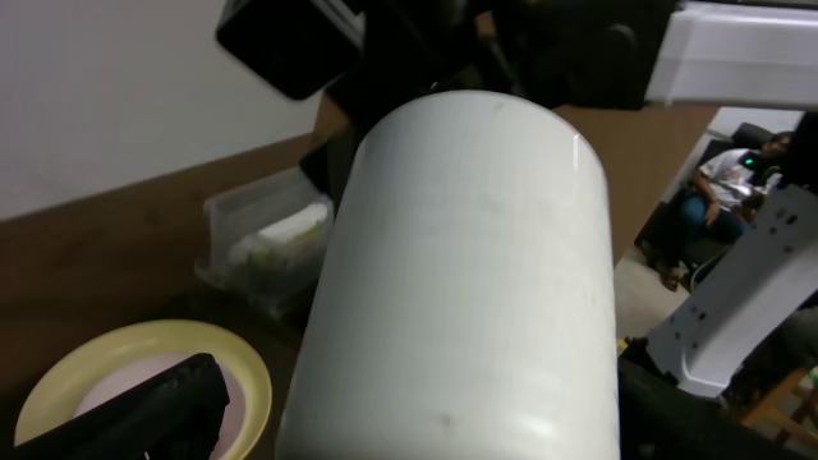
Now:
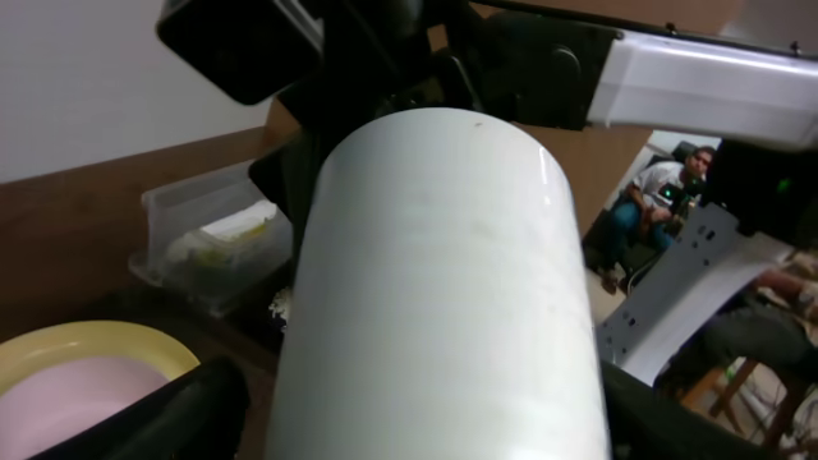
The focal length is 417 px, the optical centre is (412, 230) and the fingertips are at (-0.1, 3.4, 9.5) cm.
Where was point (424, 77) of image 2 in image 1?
[464, 64]
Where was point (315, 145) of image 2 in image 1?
[357, 135]
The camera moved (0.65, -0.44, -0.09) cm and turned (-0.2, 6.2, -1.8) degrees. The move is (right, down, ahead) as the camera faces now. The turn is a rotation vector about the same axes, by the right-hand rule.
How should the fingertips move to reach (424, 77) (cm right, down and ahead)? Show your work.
Same point in image 1: (464, 64)
Lens distortion: small
Corrected for the turn = (464, 64) rotated by (0.2, -6.2, 1.8) degrees = (424, 65)
Disparity in y = 65 - 77 = -12 px
Pixels from centre = 65 - 230 = -165 px
Depth = (focal length · move down - pixels from centre · move ahead) / disparity = (417 · (-0.44) - (-165) · (-0.09)) / (-12) = (-183.48 - 14.85) / (-12) = -198.33 / (-12) = 16.5 cm
Right of the camera = (x - centre x) · depth / focal length = (424 - 412) · 16.5 / 417 = 0.5 cm
Down from the camera = (y - centre y) · depth / focal length = (77 - 230) · 16.5 / 417 = -6.1 cm
From the fingertips = (right, down, depth) - fingertips = (0.5, -6.1, 16.5) - (-0.1, 3.4, 9.5) = (0.6, -9.5, 7.0) cm
Between the fingers? no
